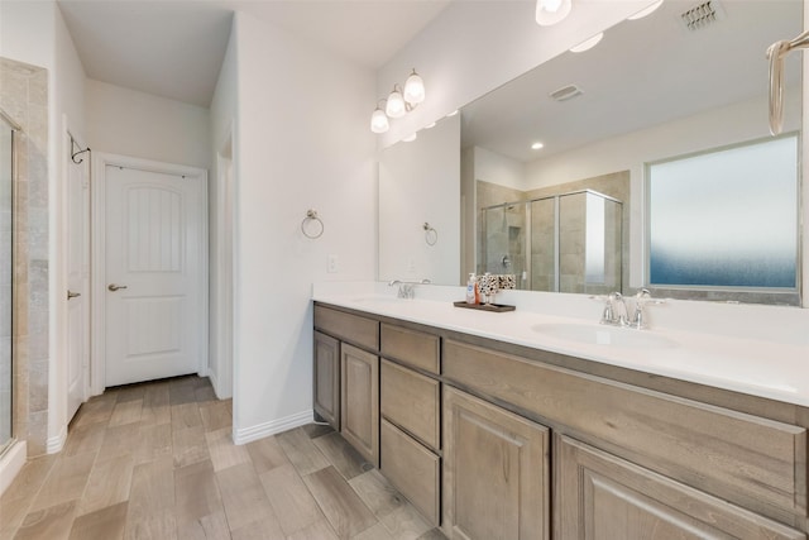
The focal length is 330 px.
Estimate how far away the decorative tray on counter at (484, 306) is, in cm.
160.7
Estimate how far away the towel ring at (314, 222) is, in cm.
222.7
